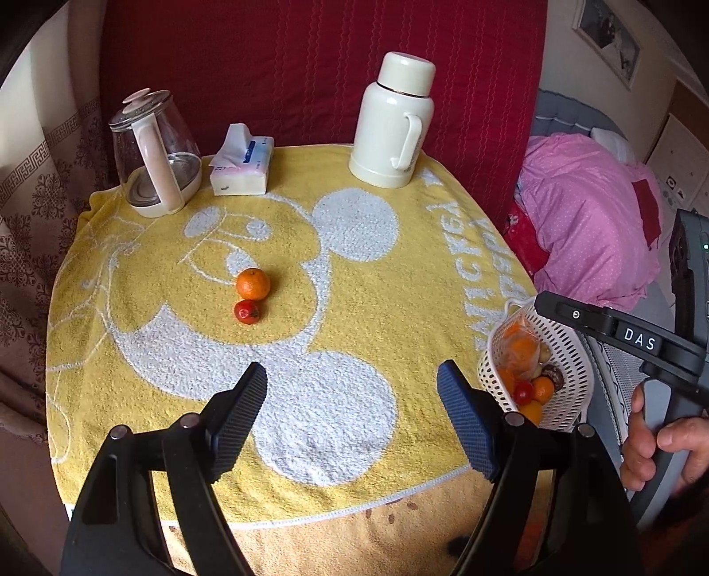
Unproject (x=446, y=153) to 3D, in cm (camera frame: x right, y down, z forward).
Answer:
(37.6, -54.8, 93.2)

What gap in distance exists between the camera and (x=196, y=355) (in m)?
0.266

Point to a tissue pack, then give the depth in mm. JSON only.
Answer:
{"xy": [241, 167], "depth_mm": 374}

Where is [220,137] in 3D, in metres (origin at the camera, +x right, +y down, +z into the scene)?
(-0.438, -0.517, 0.725)

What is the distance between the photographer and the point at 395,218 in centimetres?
42.2

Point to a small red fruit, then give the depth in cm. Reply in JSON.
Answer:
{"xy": [247, 311], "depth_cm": 28.3}

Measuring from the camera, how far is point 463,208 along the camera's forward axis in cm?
48.3

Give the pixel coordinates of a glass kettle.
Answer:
[153,153]

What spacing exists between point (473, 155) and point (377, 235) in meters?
0.869

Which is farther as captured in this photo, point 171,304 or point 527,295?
point 527,295

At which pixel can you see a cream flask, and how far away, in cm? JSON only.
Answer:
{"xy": [393, 119], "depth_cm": 36.0}

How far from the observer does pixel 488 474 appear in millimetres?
61

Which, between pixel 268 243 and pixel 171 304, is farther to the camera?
pixel 268 243

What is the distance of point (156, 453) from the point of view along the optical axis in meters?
0.059

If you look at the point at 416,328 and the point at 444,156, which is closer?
the point at 416,328

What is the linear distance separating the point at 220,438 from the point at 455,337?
313mm

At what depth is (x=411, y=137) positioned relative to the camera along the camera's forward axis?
0.357 meters

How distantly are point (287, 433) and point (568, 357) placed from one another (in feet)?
1.220

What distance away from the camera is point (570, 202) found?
2.831 feet

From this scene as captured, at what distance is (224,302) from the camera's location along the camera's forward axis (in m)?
0.307

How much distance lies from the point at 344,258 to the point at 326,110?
68.0cm

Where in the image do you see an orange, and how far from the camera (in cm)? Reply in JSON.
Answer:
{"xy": [252, 285], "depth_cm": 29.2}
